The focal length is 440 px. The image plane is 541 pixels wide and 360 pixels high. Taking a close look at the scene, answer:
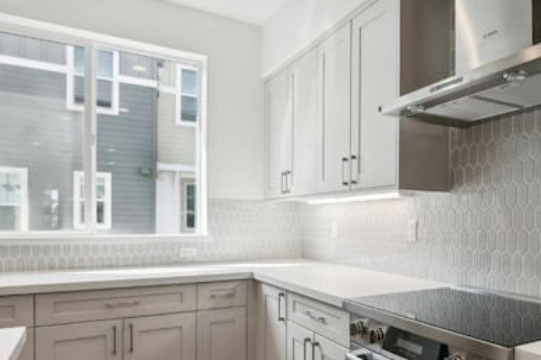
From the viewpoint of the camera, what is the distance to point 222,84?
3574 mm

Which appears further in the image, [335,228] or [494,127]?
[335,228]

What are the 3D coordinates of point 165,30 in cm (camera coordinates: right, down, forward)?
(-72, -105, 343)

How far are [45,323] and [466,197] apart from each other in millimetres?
2197

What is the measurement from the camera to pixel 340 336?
182 centimetres

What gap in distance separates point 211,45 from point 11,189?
5.45 ft

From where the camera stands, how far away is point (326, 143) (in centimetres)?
263

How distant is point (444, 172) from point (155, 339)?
6.03 ft

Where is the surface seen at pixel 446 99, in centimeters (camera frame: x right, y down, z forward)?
(68, -31, 166)

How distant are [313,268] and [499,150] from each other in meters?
1.43

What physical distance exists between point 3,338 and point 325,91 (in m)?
1.98

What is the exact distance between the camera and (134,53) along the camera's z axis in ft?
11.3

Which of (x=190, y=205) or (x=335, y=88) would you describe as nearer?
(x=335, y=88)

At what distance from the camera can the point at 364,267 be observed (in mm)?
2739

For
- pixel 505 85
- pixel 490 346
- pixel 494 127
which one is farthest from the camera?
pixel 494 127

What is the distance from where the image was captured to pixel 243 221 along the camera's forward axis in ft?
11.5

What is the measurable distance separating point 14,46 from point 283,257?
2.27 m

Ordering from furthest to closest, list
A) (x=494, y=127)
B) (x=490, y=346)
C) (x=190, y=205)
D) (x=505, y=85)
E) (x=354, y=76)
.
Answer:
(x=190, y=205) > (x=354, y=76) > (x=494, y=127) > (x=505, y=85) > (x=490, y=346)

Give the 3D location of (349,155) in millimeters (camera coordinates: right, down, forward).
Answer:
(433, -129, 2378)

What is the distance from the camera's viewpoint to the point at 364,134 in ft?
7.37

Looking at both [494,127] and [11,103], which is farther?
[11,103]

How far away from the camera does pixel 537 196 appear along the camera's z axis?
167 centimetres

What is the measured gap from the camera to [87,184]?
3.21 m
